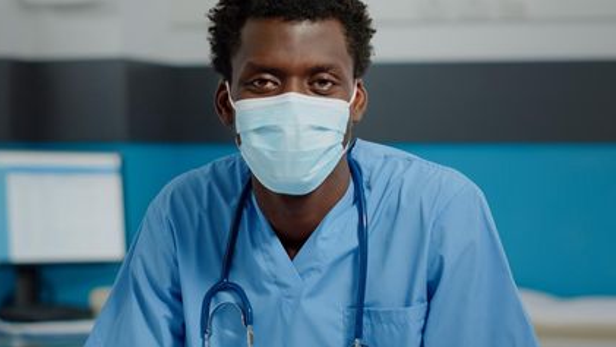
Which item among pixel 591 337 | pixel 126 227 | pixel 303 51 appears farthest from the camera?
pixel 126 227

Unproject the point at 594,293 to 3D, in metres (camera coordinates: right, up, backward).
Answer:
(0.70, -0.29, -3.14)

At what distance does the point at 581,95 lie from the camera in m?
3.16

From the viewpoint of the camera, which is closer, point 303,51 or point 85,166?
point 303,51

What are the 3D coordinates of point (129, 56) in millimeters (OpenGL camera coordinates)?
(-457, 299, -3270)

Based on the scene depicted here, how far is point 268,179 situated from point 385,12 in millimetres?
1789

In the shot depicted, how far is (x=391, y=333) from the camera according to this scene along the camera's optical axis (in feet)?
4.82

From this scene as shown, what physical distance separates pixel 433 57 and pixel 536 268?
58 centimetres

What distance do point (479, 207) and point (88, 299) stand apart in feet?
6.19

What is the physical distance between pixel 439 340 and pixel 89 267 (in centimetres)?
181

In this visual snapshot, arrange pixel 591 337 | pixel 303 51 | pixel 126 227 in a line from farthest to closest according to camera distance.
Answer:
pixel 126 227, pixel 591 337, pixel 303 51

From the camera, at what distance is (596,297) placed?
10.0 ft

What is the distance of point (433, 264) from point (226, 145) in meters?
1.88

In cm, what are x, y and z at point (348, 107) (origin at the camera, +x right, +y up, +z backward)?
(5, 8, -150)

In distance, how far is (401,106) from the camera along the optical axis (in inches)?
127

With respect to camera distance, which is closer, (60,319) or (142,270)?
(142,270)

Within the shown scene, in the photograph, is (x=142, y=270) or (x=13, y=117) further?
(x=13, y=117)

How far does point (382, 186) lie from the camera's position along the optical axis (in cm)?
158

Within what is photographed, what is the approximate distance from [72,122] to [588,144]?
4.24 feet

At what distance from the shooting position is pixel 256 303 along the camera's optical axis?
1.52 meters

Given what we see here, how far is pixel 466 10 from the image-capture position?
3.18 metres

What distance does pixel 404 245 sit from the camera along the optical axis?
152 cm

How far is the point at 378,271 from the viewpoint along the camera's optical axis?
4.97 ft
